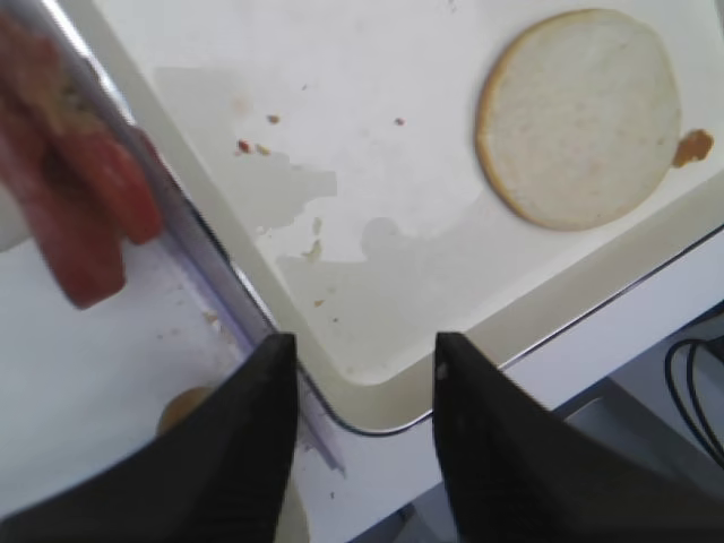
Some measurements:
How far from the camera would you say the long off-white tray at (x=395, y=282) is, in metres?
around 0.243 metres
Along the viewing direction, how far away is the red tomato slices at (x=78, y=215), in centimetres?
around 15.8 centimetres
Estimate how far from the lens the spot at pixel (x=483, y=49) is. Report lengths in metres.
around 0.226 metres
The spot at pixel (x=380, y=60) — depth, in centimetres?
around 21.6 centimetres
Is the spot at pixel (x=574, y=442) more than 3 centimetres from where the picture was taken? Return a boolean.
true
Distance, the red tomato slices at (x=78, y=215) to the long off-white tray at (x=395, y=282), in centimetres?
around 12.9 centimetres
